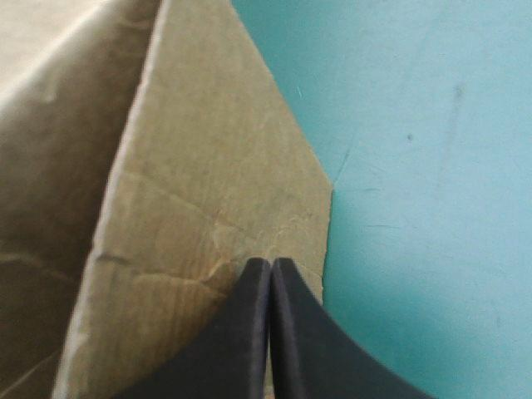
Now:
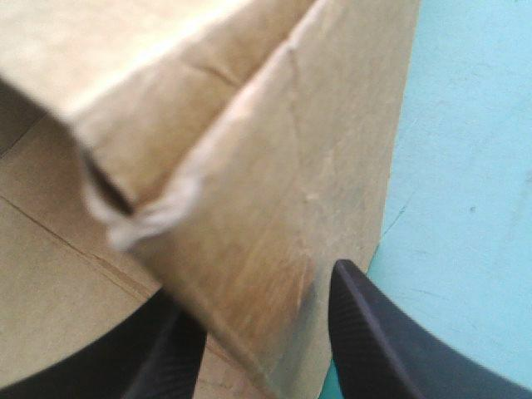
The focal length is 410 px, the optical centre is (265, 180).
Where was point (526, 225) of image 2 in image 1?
[461, 140]
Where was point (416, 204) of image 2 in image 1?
[358, 144]
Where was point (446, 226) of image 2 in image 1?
[389, 159]
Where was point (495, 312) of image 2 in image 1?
[443, 229]
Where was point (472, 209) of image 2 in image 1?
[409, 137]
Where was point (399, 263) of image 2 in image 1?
[352, 205]
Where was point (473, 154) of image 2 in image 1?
[403, 80]
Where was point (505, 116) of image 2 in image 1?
[428, 32]
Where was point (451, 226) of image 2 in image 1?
[393, 158]
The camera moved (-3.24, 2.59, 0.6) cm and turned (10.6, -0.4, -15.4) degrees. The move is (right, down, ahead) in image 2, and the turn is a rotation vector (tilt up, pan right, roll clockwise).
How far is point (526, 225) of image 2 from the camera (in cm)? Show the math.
In image 1: (461, 140)
Lens distortion: small
With the camera's turn undone = (461, 140) rotated by (-10.6, 0.4, 15.4) degrees = (460, 270)
Shift in x = 460 - 526 = -66 px
Pixels from centre = 460 - 265 = 195 px
Depth = (focal length * move right - pixels from centre * move ahead) / shift = (410 * (-3.24) - 195 * 0.6) / (-66) = (-1328.4 - 117) / (-66) = -1445.4 / (-66) = 21.9 cm
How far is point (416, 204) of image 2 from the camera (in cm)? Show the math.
In image 1: (358, 144)
Lens distortion: small
With the camera's turn undone = (358, 144) rotated by (-10.6, 0.4, 15.4) degrees = (358, 246)
Shift in x = 358 - 416 = -58 px
Pixels from centre = 358 - 265 = 93 px
Depth = (focal length * move right - pixels from centre * move ahead) / shift = (410 * (-3.24) - 93 * 0.6) / (-58) = (-1328.4 - 55.8) / (-58) = -1384.2 / (-58) = 23.9 cm
